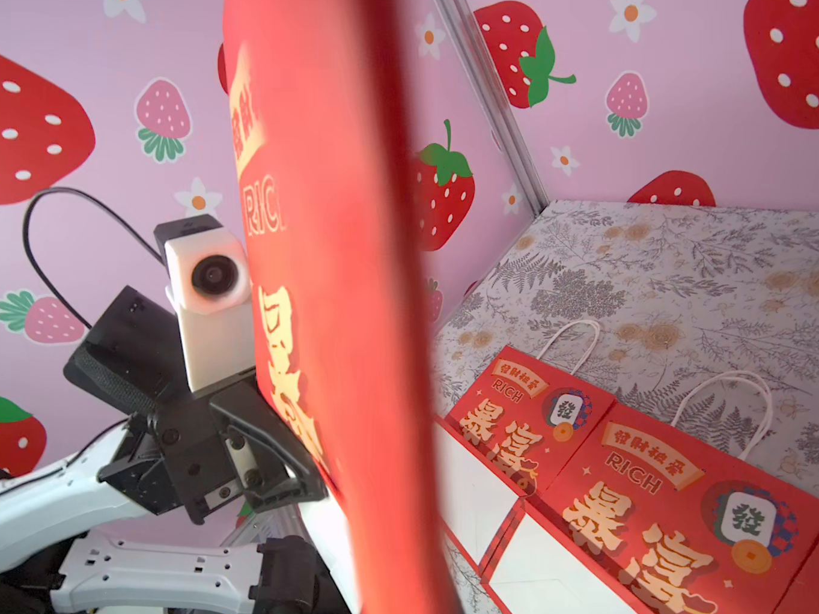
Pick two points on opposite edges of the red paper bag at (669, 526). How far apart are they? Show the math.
Real size: about 15.9 cm
Opposite edges: (631, 590), (717, 450)
Size in pixels = sqrt((717 - 631)^2 + (590 - 450)^2) = 164 px
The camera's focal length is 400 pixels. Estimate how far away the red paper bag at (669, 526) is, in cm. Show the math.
Depth = focal length * real size / size in pixels = 400 * 15.9 / 164 = 38.8 cm
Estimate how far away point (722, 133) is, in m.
0.54
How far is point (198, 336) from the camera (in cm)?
19.5
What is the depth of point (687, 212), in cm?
64.0
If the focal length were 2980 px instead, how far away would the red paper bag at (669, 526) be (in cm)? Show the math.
Depth = focal length * real size / size in pixels = 2980 * 15.9 / 164 = 288.9 cm
